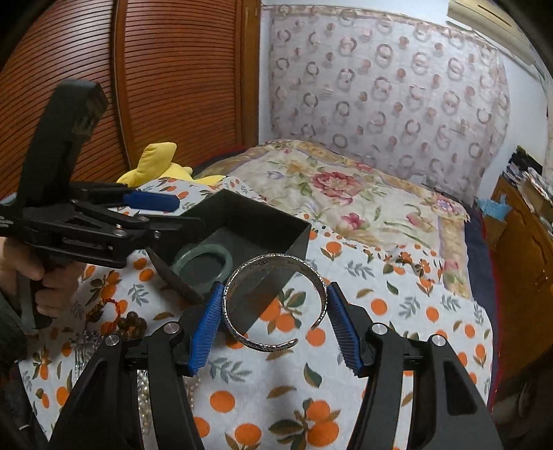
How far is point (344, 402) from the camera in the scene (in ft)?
0.412

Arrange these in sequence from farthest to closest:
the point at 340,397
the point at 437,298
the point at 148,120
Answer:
the point at 148,120 → the point at 437,298 → the point at 340,397

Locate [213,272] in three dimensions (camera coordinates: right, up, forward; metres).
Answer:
(-0.073, -0.054, 0.236)

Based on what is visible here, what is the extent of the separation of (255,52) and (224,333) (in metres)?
2.227

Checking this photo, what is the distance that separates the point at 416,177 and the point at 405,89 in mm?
795

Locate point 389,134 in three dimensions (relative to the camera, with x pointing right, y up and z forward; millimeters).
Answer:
(984, 798, 1565)

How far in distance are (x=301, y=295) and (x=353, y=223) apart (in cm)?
60.7

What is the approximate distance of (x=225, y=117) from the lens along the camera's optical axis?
1.088 metres

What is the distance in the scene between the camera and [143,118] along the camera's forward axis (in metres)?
0.671

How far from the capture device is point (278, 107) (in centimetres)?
197.1

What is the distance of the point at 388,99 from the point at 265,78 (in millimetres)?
1219

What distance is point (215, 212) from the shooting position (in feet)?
0.886

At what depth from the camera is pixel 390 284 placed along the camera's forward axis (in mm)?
223

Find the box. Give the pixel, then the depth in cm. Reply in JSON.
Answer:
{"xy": [277, 222], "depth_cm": 23.6}

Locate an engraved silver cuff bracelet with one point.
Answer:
[277,258]

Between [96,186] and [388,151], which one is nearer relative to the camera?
[96,186]

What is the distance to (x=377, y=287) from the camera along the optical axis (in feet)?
0.725

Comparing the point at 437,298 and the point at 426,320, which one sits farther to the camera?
the point at 437,298

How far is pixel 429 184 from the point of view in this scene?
1567mm
